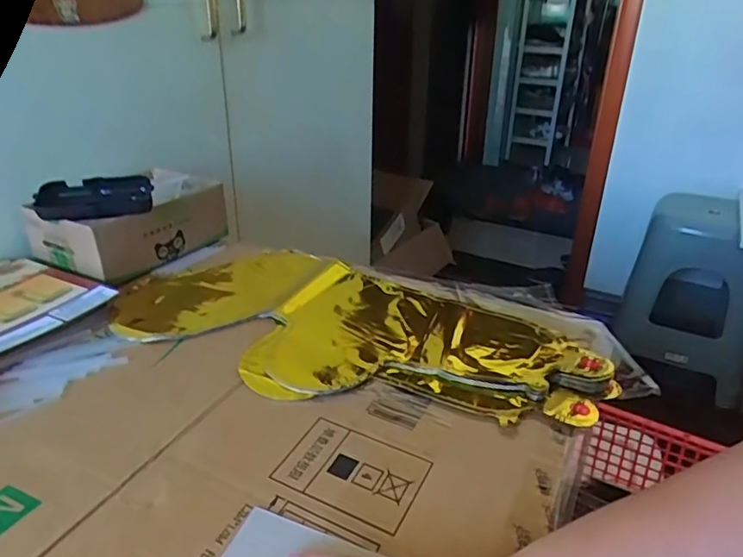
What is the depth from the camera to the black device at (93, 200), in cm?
59.3
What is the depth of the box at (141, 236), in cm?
65.5
